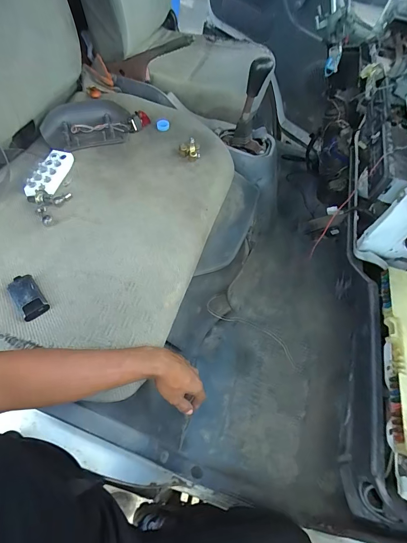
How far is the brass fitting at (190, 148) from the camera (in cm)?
78.9
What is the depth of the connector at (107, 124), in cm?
84.9
